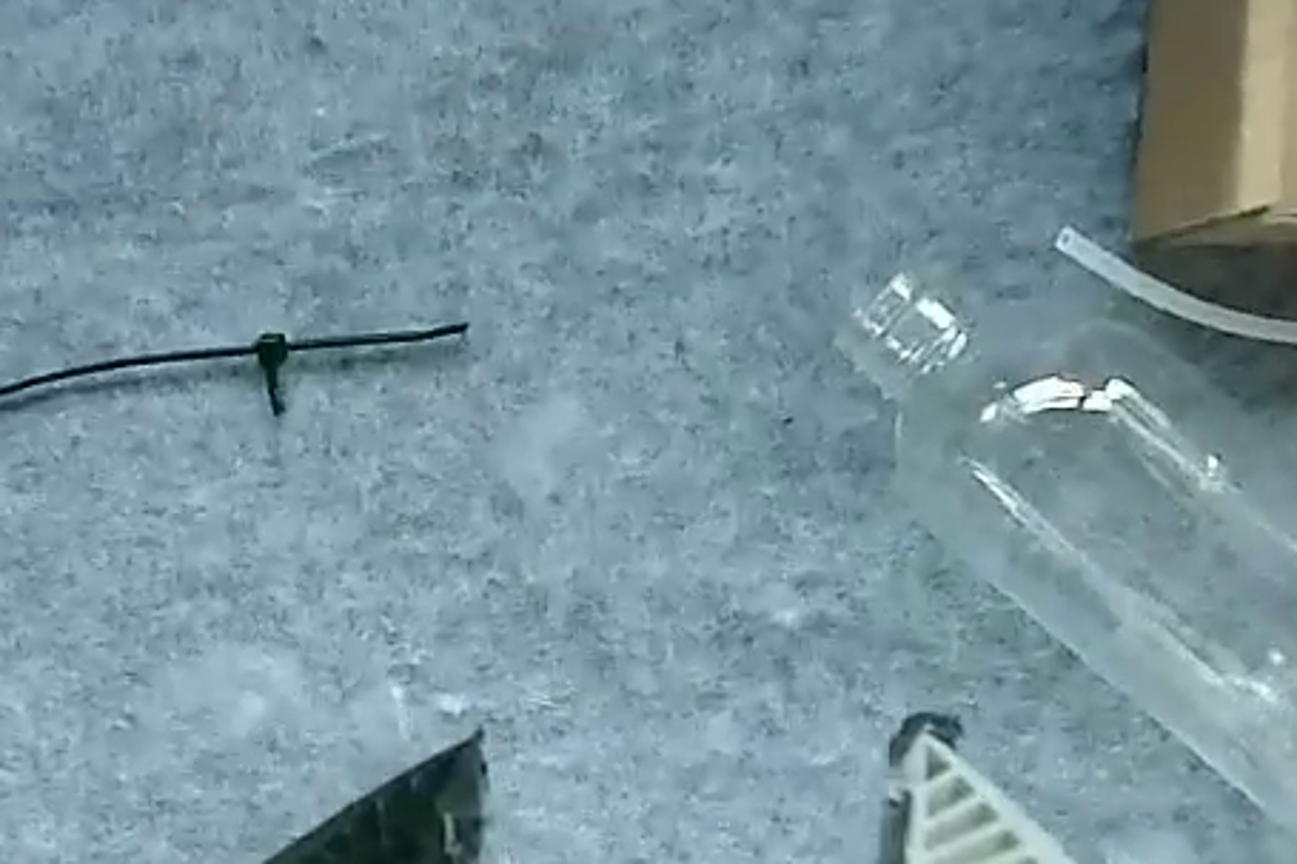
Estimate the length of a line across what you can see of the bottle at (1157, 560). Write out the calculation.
Real span ≈ 3.8 cm
Edge pixels: (1080, 653), (1238, 466)
Apparent span = √((1238 − 1080)² + (653 − 466)²) = 245 px
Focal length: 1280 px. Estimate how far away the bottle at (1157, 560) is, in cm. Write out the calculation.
Depth = focal length × real span / apparent span = 1280 × 3.8 / 245 = 19.9 cm
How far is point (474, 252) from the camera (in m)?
0.217
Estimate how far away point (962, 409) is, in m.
0.211
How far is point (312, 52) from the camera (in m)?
0.214
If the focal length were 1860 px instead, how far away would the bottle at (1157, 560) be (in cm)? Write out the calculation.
Depth = focal length × real span / apparent span = 1860 × 3.8 / 245 = 28.8 cm
